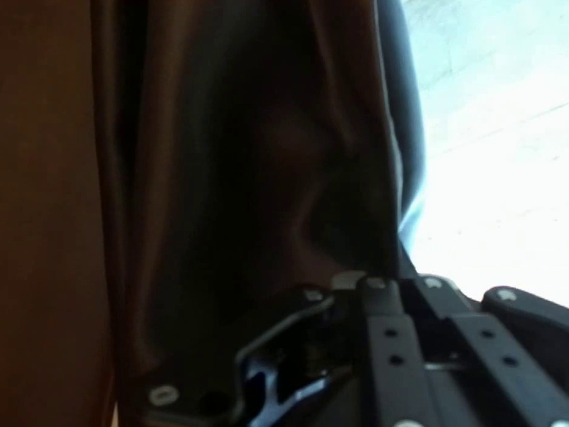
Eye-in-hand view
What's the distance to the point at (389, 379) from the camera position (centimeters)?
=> 8 cm
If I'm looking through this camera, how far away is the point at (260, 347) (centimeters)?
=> 10 cm
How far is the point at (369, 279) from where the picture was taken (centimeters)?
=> 13 cm
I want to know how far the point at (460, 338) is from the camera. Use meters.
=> 0.09 m
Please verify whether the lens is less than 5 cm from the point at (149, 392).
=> No
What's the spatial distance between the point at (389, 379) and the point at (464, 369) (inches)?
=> 1 in
